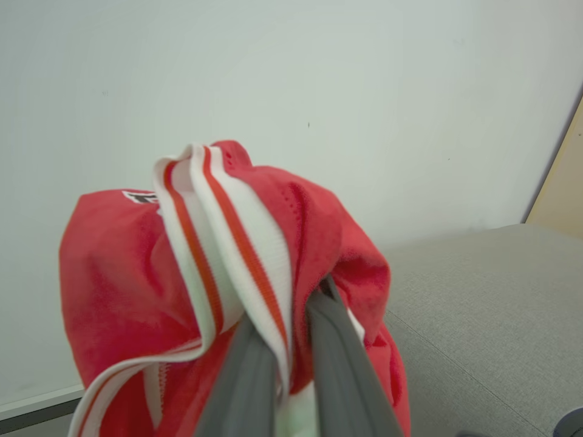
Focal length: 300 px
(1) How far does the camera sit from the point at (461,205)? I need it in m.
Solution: 1.073 m.
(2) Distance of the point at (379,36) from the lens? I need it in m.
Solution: 0.626 m.
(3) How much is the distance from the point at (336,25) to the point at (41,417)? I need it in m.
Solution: 0.934 m.
